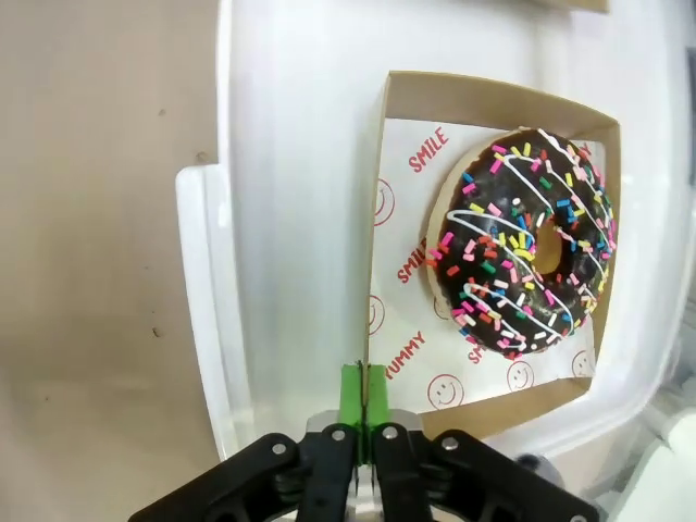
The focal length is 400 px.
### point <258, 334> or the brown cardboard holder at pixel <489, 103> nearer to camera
The brown cardboard holder at pixel <489, 103>

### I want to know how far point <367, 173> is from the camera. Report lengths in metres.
0.148 m

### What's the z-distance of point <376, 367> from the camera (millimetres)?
130 mm

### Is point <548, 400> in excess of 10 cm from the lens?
Yes

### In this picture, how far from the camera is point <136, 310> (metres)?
0.150 m

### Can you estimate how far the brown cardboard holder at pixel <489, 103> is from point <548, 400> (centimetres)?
14.4 cm

